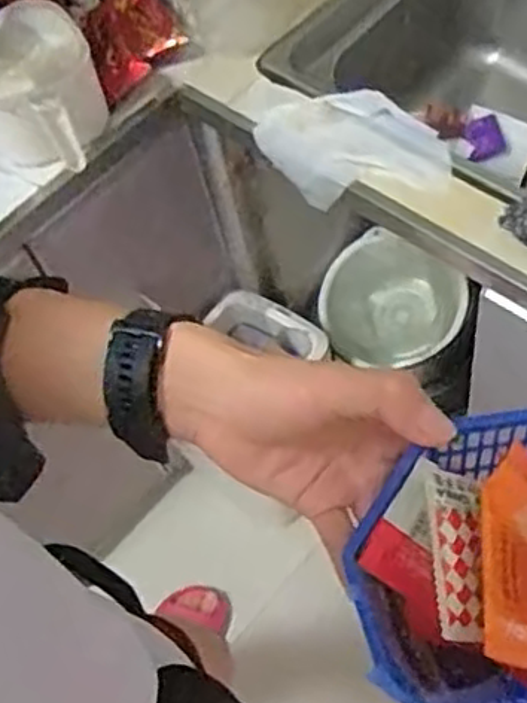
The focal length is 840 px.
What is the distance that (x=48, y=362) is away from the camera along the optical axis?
16.68 inches

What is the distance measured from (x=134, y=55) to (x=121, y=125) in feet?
0.287

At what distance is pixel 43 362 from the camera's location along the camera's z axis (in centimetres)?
42.3

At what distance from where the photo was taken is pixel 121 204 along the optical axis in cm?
135.6

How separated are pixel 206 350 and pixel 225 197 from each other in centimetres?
84.4

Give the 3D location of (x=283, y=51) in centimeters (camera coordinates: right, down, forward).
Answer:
(2.7, -35.7, 105.5)

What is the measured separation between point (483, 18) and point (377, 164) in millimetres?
465

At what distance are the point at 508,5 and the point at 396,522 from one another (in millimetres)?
1070

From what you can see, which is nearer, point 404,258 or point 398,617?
point 398,617

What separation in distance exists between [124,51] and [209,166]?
0.645 feet

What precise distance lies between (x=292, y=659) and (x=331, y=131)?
2.998 ft

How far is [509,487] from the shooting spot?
0.305 meters

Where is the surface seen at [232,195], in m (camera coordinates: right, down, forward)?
(-0.039, -0.209, 1.187)

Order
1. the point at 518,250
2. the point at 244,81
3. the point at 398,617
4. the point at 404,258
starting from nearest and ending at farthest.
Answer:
the point at 398,617
the point at 518,250
the point at 244,81
the point at 404,258

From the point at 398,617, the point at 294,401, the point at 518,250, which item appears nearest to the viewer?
the point at 398,617

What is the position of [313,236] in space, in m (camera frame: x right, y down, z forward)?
(0.088, -0.196, 1.474)

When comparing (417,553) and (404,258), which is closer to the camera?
(417,553)

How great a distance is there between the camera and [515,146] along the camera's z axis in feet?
3.855

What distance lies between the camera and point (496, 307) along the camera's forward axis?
2.894 ft

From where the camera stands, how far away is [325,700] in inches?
55.07

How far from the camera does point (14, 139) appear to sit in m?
0.982

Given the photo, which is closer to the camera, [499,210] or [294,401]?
[294,401]

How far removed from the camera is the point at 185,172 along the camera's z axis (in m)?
1.339
